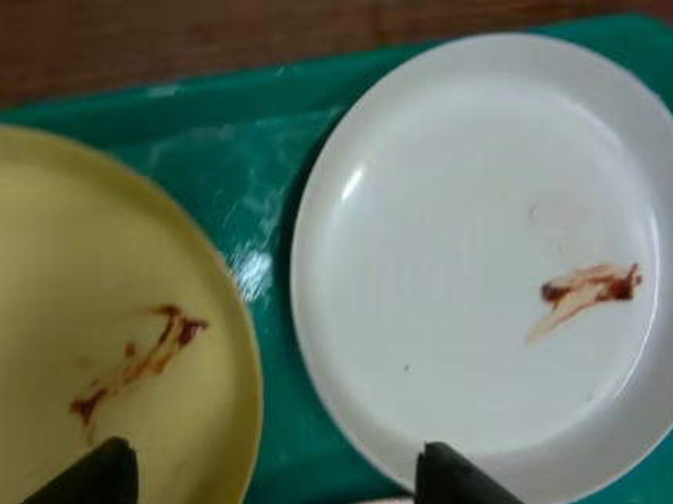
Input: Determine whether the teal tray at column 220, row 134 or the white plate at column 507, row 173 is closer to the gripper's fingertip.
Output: The teal tray.
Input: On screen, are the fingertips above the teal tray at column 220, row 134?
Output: No.
